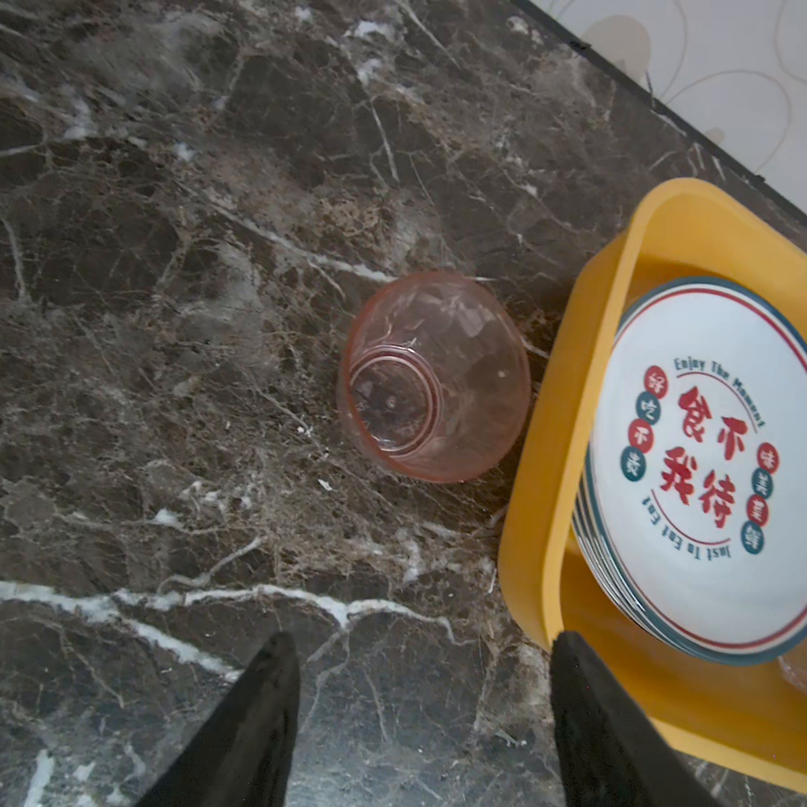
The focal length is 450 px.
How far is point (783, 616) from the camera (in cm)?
25.5
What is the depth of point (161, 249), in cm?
21.2
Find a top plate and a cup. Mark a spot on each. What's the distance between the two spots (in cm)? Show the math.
Top plate: at (719, 463), depth ~ 27.2 cm
Cup: at (432, 385), depth ~ 24.8 cm
Offset across the image ~ 17.9 cm
Depth offset = 27.2 - 24.8 = 2.4 cm
Straight-line distance = sqrt(offset across the image**2 + depth offset**2) = sqrt(17.9**2 + 2.4**2) = 18.1 cm
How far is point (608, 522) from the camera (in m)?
0.224
